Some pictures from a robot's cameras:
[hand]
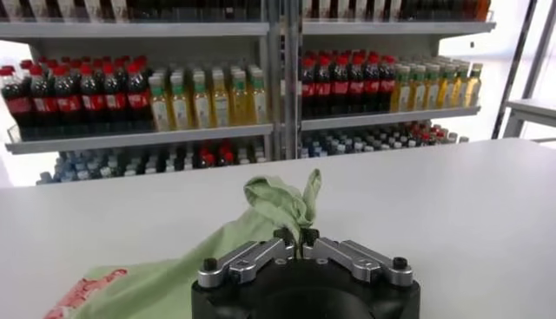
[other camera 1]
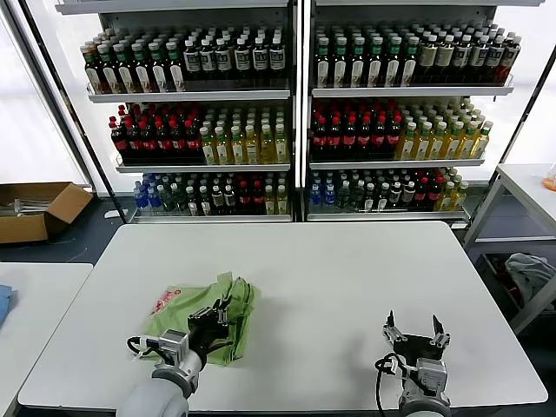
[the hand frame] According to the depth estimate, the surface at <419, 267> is 32.9 cm from the camera.
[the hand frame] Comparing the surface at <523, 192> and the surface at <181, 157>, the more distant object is the surface at <181, 157>.
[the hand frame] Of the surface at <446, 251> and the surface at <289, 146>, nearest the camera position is the surface at <446, 251>.
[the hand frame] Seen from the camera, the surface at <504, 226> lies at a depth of 39.8 cm.
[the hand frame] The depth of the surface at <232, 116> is 109.8 cm.
